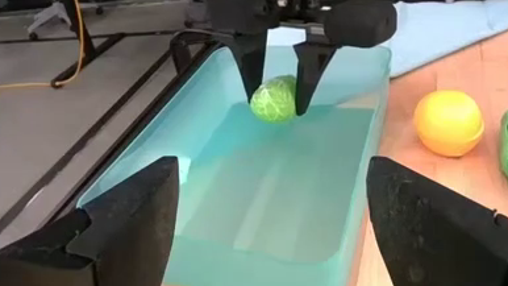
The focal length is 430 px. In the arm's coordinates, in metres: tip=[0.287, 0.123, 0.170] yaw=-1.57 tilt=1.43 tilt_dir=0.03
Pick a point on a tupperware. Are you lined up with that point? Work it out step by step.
Tupperware: pixel (245, 203)
Spot straight below the gripper: below the image
Error right in the image ~ -0.040 m
Error up in the image ~ 0.188 m
Image right, in the arm's axes = (cos(yaw), sin(yaw)) = (cos(-1.57), sin(-1.57)) = (0.001, -1.000)
Image up, in the arm's axes = (-sin(yaw), cos(yaw)) = (1.000, 0.001)
Move = error right * image right + error up * image up = -0.040 * (0.001, -1.000) + 0.188 * (1.000, 0.001) = (0.188, 0.040) m
Goal = tip + move = (0.287, 0.123) + (0.188, 0.040) = (0.475, 0.163) m
Distance to move = sqrt(0.188**2 + 0.040**2) = 0.192 m
Lined up (within 0.02 m)? 0.192 >= 0.02, so no
